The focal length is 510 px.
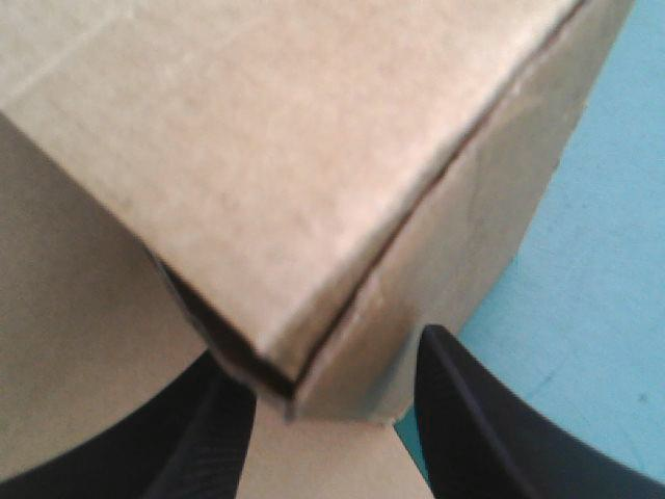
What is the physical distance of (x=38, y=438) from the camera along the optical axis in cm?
25.4

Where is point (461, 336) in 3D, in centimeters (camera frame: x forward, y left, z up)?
(24.3, -6.1, -5.2)

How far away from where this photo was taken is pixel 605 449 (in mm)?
218

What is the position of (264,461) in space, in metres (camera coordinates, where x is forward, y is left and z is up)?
(0.237, 0.031, -0.108)

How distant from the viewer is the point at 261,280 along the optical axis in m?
0.064

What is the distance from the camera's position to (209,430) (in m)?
0.081

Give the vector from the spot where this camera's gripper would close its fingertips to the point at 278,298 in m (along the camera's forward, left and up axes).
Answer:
(-0.059, 0.008, 0.023)

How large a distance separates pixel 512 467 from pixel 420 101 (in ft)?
0.162

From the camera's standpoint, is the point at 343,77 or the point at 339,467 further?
the point at 339,467

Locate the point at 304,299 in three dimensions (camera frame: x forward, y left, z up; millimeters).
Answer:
(63, 3, -9)

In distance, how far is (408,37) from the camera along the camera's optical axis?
0.073 m

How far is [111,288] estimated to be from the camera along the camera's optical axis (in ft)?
0.888

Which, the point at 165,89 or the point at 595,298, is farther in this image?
the point at 595,298

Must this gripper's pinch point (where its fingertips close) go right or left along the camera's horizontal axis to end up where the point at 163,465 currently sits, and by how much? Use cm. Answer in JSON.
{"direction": "left", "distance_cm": 2.3}

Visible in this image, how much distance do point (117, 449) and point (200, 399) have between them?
1.6 cm

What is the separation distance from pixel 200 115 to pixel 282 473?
0.205 metres

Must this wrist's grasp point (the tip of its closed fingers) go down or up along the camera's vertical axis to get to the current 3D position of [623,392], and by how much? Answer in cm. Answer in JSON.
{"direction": "down", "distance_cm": 4.0}

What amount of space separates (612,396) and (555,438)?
17.8cm

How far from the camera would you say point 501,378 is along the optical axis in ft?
0.767

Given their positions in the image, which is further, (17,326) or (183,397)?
(17,326)

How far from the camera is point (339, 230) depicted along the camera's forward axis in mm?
65

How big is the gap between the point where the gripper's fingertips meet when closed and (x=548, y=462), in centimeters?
6.0

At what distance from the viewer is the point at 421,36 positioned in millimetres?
73

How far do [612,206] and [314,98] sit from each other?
0.225 m
